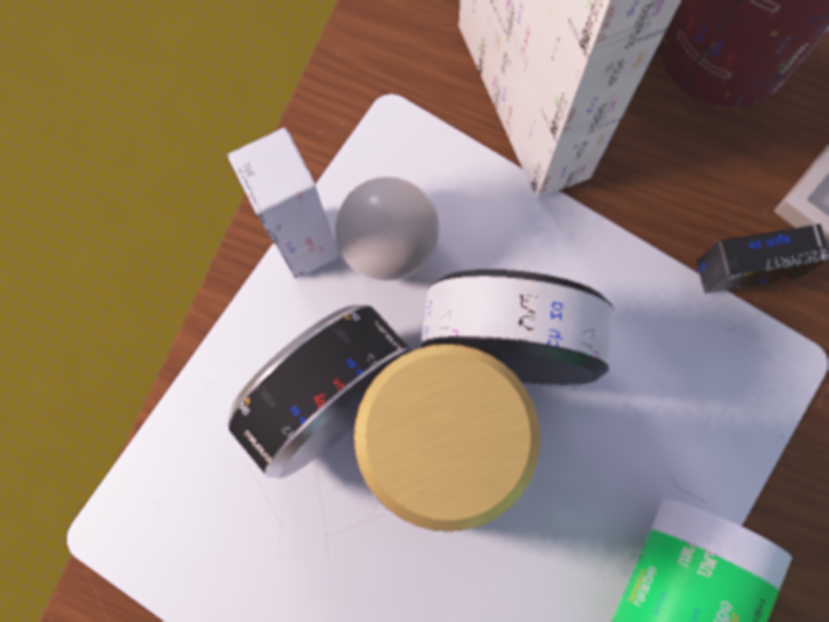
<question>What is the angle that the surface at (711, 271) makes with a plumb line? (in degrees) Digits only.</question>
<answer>0</answer>
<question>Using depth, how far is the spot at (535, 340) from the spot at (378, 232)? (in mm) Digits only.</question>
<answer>95</answer>
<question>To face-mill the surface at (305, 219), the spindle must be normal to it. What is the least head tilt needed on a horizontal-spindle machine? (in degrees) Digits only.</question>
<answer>0</answer>
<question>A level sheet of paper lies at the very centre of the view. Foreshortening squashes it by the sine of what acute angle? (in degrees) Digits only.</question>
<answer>77</answer>
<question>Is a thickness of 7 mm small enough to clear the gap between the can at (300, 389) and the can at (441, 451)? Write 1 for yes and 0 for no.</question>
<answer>0</answer>
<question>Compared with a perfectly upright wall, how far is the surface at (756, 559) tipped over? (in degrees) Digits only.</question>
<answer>74</answer>
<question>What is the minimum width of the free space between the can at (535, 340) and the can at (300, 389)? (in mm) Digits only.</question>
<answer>4</answer>
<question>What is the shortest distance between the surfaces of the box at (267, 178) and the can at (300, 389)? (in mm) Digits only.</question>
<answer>39</answer>
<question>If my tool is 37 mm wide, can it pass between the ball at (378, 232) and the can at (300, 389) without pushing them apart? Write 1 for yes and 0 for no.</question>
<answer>0</answer>
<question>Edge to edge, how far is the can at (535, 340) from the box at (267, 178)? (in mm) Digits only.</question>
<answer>54</answer>
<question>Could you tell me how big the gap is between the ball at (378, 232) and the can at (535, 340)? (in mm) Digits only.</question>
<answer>16</answer>
